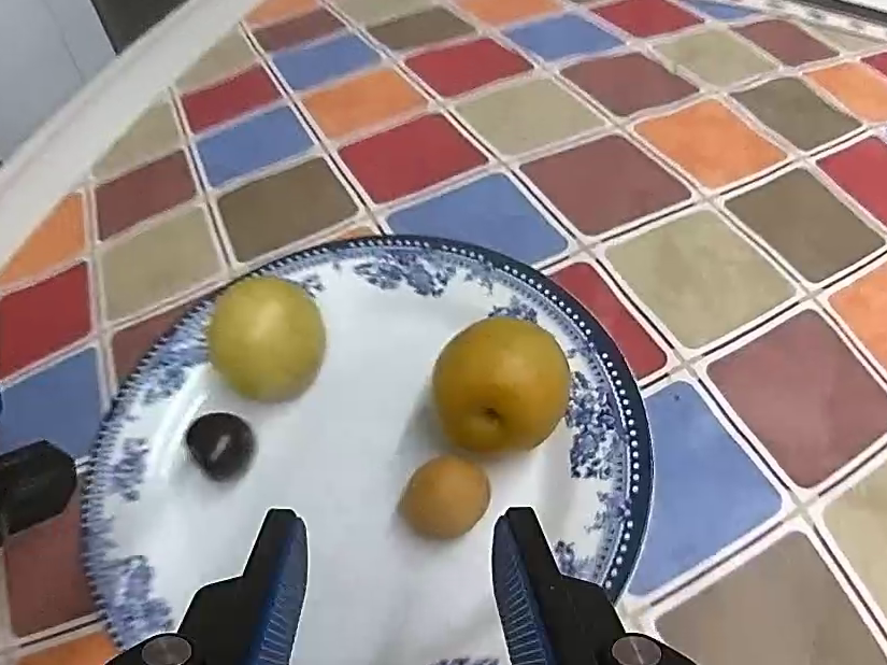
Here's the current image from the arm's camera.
If you walked around to the far side and faced the camera, would the small tan fruit at <444, 494> be on your left or right relative to the dark plum at <220, 443>?
A. right
B. left
B

Scanning the image column by column from right to left, which do you reach first, the dark plum at <220, 443> or the small tan fruit at <444, 494>?
A. the dark plum
B. the small tan fruit
B

